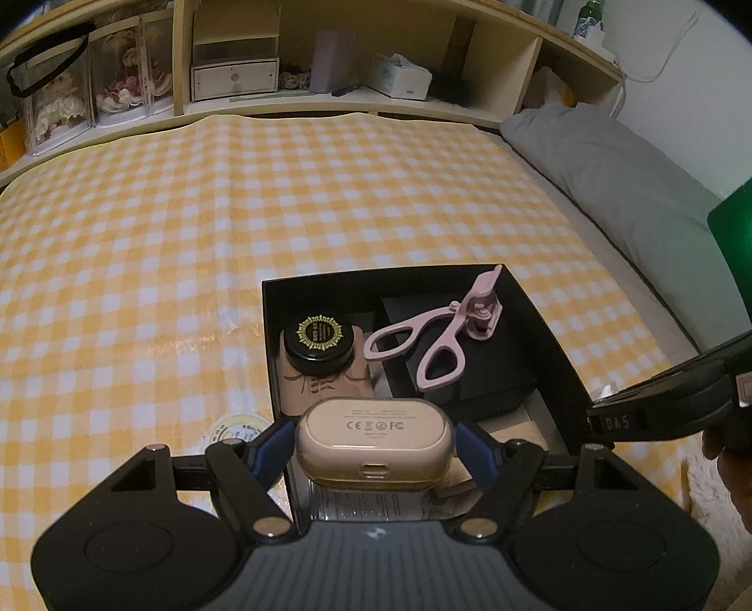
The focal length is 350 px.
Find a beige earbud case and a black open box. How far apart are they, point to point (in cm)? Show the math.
Beige earbud case: pixel (374, 440), depth ≈ 14.2 cm
Black open box: pixel (541, 325), depth ≈ 24.4 cm
Gap across the image ≈ 13.6 cm
Depth gap = 24.4 - 14.2 = 10.2 cm
Distance = √(gap across the image² + depth gap²) = √(13.6² + 10.2²) = 17.0 cm
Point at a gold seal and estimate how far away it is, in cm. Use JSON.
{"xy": [320, 346], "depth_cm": 23.6}
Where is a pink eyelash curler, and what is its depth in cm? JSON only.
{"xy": [452, 332], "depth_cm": 23.0}
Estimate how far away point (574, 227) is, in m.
0.491
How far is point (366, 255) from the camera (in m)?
0.350
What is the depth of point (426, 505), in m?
0.211
